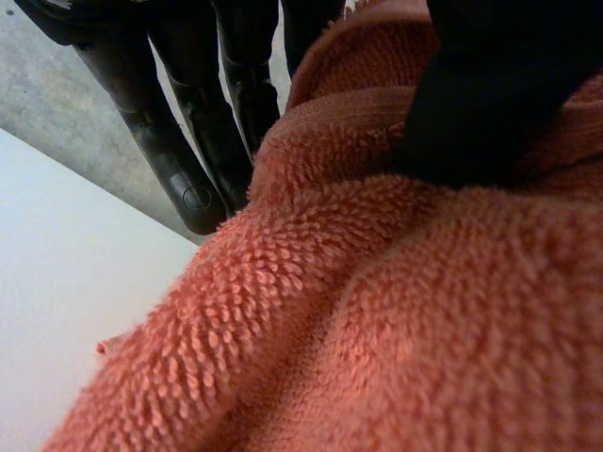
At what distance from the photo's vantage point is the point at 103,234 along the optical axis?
39.1cm

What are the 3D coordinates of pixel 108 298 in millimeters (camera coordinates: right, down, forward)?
(-180, 65, 343)

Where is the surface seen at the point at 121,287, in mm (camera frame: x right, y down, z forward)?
(-175, 57, 356)

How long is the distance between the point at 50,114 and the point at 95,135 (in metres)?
0.057

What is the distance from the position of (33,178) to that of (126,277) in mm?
158

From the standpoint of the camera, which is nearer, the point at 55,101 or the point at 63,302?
the point at 63,302

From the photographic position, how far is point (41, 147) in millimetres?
440

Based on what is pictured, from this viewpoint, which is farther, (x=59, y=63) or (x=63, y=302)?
(x=59, y=63)

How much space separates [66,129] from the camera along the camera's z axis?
1.440 feet

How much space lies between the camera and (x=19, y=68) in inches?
16.76

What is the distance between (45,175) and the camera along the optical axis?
407 millimetres

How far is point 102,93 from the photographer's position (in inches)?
17.04

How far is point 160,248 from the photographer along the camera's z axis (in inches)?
16.41

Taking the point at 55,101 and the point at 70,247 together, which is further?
the point at 55,101

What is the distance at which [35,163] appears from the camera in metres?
0.412

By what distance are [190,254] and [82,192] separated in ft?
0.459

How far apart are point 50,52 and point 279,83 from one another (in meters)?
0.266

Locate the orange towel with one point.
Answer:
[377, 321]
